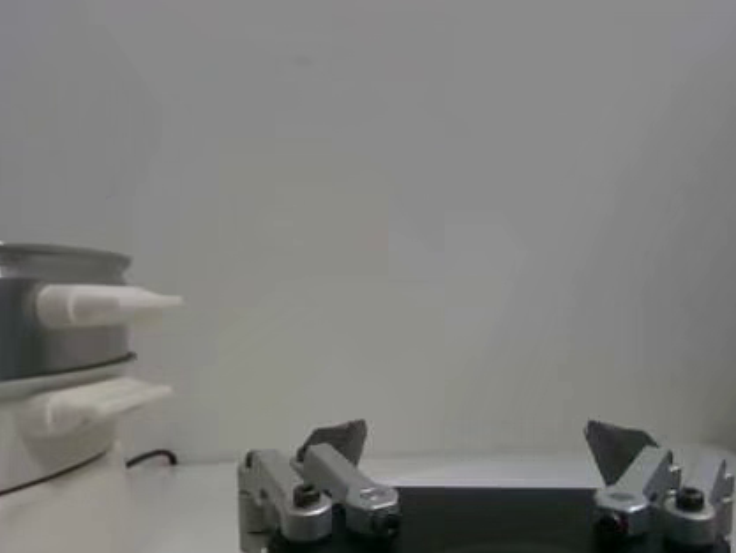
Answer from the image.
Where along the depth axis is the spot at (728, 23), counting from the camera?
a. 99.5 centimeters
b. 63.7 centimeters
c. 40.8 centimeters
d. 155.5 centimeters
b. 63.7 centimeters
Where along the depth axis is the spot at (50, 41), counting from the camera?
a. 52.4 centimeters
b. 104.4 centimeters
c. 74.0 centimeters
c. 74.0 centimeters
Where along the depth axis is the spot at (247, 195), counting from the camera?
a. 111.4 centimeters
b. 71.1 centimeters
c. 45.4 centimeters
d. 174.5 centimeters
b. 71.1 centimeters
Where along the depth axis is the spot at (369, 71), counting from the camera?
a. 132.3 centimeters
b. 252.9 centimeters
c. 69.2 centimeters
c. 69.2 centimeters
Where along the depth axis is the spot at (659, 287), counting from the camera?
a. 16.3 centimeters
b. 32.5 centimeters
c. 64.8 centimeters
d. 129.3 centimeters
c. 64.8 centimeters
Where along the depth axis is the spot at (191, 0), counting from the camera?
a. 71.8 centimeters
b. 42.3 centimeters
a. 71.8 centimeters
